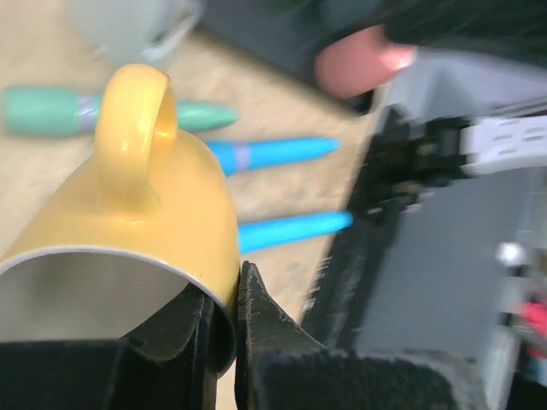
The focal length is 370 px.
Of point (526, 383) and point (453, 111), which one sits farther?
point (526, 383)

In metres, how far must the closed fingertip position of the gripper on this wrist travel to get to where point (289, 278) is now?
0.36

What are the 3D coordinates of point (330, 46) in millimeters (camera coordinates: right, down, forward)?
(84, -236, 554)

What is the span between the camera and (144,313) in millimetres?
157

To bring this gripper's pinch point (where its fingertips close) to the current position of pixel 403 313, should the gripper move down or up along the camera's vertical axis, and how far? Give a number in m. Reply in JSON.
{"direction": "down", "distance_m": 0.155}

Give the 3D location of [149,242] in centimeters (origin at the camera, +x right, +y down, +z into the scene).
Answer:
(-3.3, 1.0, 9.6)

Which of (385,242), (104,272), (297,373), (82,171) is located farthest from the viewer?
(385,242)

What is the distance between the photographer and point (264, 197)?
1.582 ft

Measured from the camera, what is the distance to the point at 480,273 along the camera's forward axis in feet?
2.50

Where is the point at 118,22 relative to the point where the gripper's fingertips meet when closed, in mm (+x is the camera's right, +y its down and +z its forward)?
(-123, -190, 175)

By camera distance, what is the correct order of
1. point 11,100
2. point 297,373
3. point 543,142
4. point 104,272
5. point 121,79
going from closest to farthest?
1. point 297,373
2. point 121,79
3. point 104,272
4. point 11,100
5. point 543,142

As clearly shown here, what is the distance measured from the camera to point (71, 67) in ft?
1.17

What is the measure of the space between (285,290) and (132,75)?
435mm

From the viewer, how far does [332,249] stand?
54.5 centimetres

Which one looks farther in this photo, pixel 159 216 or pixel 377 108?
pixel 377 108

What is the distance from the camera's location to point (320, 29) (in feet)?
1.79

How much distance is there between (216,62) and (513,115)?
2.151 feet

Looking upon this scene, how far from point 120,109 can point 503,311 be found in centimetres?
93.1

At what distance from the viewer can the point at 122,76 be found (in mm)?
90

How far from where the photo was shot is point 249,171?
1.544ft

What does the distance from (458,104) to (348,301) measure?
18.23 inches

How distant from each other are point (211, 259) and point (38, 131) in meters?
0.29

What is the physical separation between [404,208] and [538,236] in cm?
50.8

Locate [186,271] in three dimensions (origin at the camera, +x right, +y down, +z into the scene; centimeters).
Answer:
(-2.4, 1.8, 9.8)

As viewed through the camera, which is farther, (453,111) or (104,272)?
(453,111)

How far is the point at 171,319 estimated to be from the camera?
0.280ft

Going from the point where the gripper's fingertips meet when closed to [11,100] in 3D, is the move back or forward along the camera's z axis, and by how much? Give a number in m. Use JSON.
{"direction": "forward", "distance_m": 0.146}
